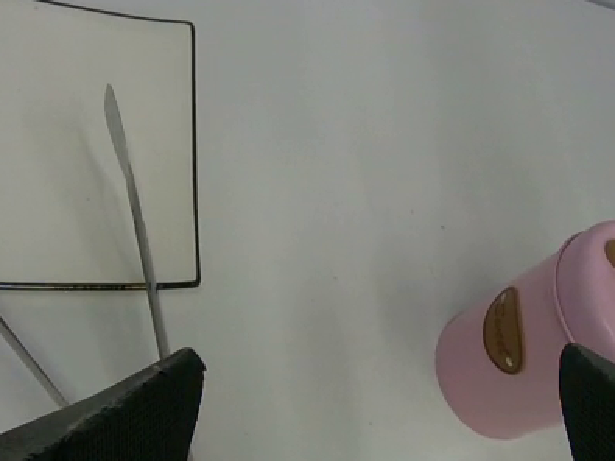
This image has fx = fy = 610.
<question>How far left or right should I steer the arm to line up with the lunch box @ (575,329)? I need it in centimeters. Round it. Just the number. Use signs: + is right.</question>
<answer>11</answer>
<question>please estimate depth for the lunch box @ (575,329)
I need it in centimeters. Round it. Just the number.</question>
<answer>34</answer>
